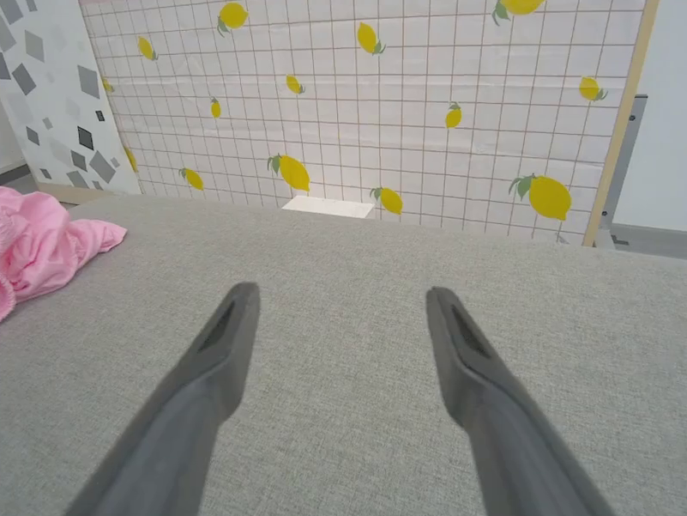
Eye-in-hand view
Depth reading at the spot at (519, 433)?
A: 28 millimeters B: 45 millimeters C: 72 millimeters D: 18 millimeters
C
What distance is the spot at (38, 16) from the camera at?
A: 1102 millimeters B: 1846 millimeters C: 658 millimeters
A
quick q: the spot at (466, 6) farther from cam than the spot at (72, 462)?
A: No B: Yes
B
From this vantage point, how far off is the spot at (120, 378)?
A: 166 millimeters B: 284 millimeters
B
From this vantage point, how far off is the spot at (336, 450)?
A: 231 millimeters B: 129 millimeters
A
How far does the camera sit from the spot at (627, 176)?
A: 945 millimeters B: 2065 millimeters C: 433 millimeters D: 198 millimeters
A
